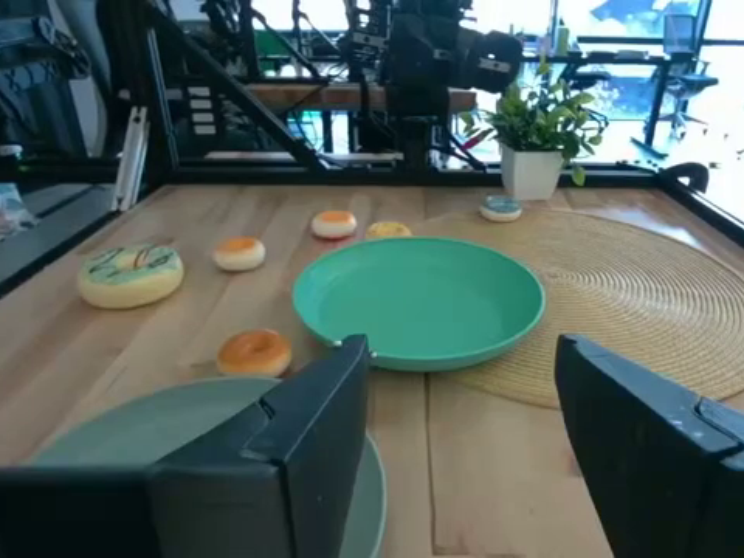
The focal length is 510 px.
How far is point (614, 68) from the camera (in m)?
4.359
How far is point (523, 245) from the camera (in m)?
0.548
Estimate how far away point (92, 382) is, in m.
0.339
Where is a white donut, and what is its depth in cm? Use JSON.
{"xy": [129, 276], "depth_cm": 41.6}
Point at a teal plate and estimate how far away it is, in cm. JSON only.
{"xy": [444, 301], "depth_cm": 42.7}
